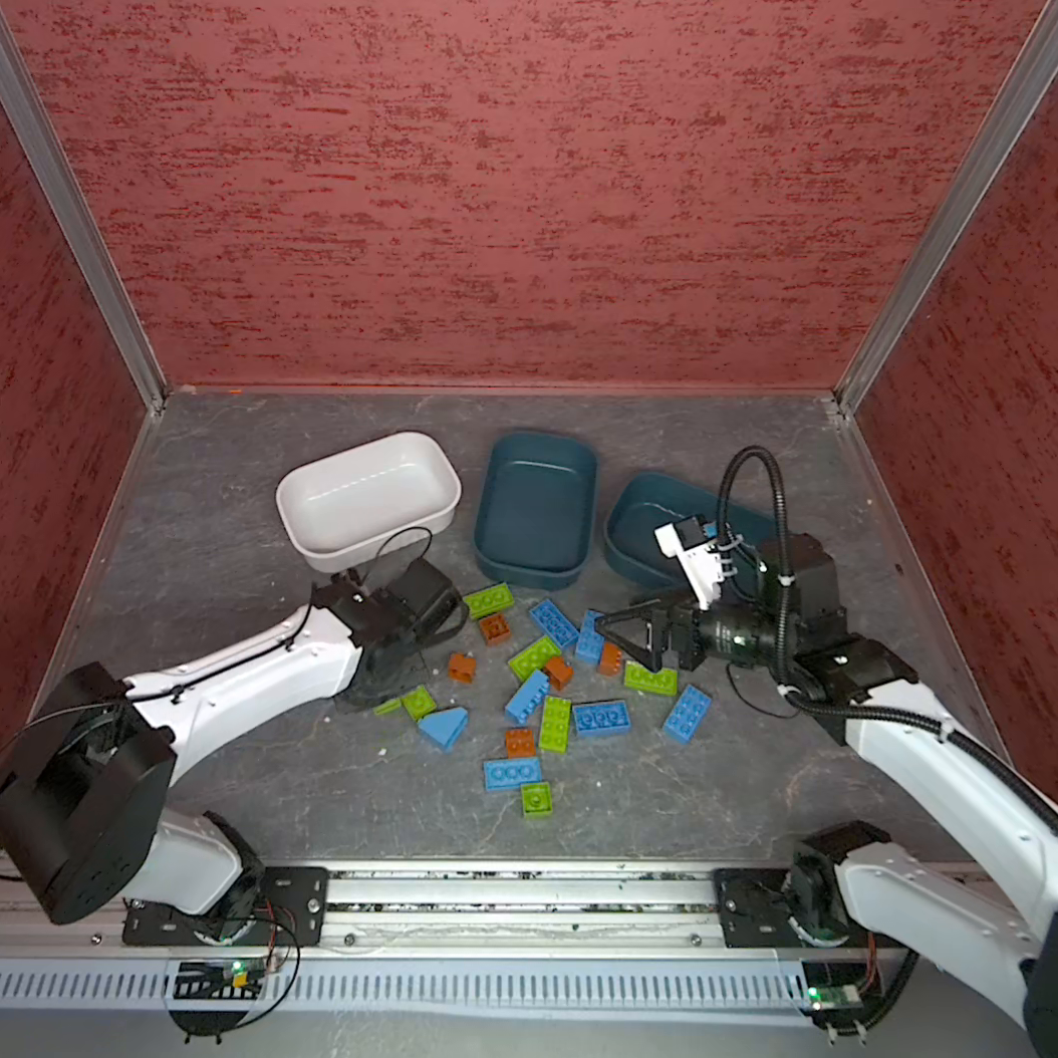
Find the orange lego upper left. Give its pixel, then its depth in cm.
(495, 628), 95.7 cm
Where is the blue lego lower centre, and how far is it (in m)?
(590, 719), 0.871 m
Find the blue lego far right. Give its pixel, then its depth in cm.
(690, 713), 87.6 cm
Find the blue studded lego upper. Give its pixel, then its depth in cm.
(587, 649), 92.9 cm
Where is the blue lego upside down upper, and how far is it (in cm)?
(565, 632), 94.6 cm
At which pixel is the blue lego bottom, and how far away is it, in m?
(500, 774), 0.835 m
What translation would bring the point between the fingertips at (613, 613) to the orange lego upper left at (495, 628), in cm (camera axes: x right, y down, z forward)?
-12.4, 5.4, 16.4
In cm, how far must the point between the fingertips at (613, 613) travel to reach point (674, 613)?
9.9
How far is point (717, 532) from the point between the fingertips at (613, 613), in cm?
15.1
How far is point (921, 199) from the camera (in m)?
1.018
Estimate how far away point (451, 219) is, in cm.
102.2
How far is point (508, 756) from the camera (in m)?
0.848
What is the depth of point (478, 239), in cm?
104.9
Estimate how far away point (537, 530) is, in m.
1.040
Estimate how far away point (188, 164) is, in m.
0.970
